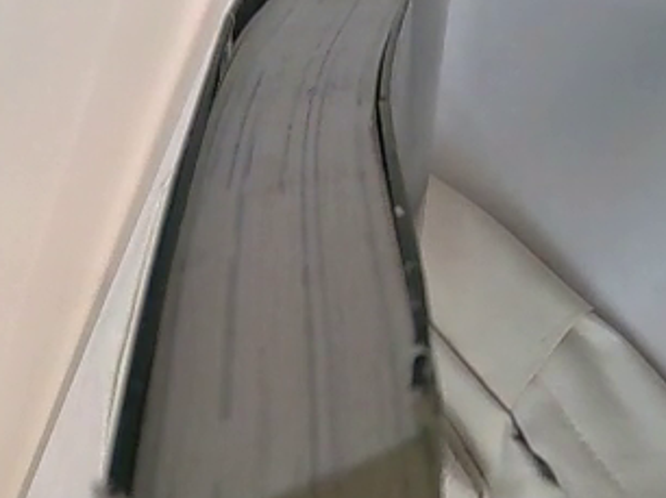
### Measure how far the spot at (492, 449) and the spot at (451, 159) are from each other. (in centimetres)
about 12 centimetres

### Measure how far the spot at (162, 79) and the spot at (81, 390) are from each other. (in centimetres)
about 27 centimetres

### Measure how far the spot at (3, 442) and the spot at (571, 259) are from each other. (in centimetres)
about 64 centimetres

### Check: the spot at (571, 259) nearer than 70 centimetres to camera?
yes

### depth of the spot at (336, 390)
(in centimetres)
about 5 centimetres

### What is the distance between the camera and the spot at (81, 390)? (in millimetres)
about 682 millimetres

